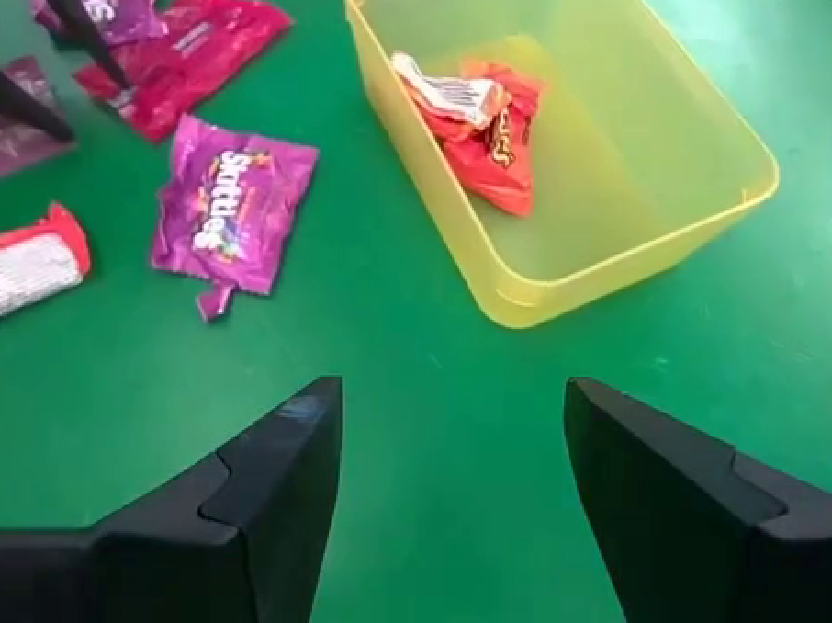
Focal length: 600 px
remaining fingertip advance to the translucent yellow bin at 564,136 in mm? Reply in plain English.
Counting only the direction the gripper points, the translucent yellow bin at 564,136 is ahead of the jaw tips by 235 millimetres.
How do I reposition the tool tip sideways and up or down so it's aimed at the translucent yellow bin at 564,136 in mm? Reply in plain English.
To face the translucent yellow bin at 564,136 head-on, the hand should translate 69 millimetres to the right and 29 millimetres up.
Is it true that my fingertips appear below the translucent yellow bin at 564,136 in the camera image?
Yes.
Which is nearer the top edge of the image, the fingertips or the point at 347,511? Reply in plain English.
The fingertips are nearer the top of the image than the point at 347,511.
